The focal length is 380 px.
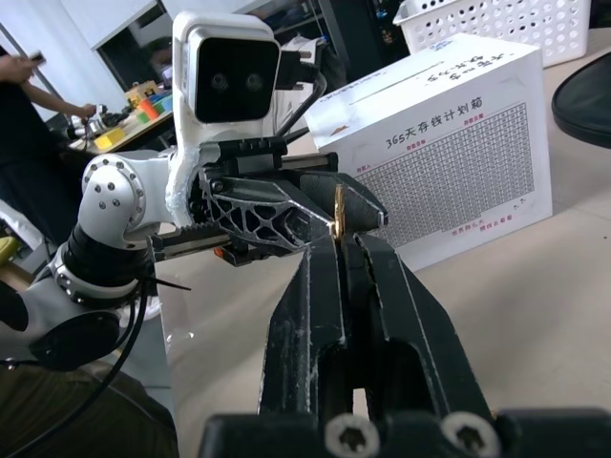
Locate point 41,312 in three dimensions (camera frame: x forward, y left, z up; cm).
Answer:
(29.8, 20.8, -6.6)

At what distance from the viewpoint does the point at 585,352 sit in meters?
0.226

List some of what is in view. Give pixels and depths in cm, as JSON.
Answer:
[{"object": "coin", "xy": [339, 212], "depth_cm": 10.2}]

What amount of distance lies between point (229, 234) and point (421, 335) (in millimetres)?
134

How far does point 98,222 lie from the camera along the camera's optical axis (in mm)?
275

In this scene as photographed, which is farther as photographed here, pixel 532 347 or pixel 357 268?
pixel 532 347

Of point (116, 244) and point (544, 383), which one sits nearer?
point (544, 383)

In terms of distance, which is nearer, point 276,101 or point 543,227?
point 276,101

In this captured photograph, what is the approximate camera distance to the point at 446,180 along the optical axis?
30.4 cm

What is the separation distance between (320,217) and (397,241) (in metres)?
0.219

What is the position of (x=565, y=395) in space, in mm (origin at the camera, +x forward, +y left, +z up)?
(213, -150, -95)

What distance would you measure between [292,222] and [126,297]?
0.830 feet

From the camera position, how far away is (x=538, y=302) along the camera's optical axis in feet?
0.869

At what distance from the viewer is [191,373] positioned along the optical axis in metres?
0.353

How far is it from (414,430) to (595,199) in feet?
1.175

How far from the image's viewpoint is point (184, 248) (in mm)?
181

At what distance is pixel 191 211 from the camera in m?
0.196

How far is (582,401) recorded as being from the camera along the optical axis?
0.208m
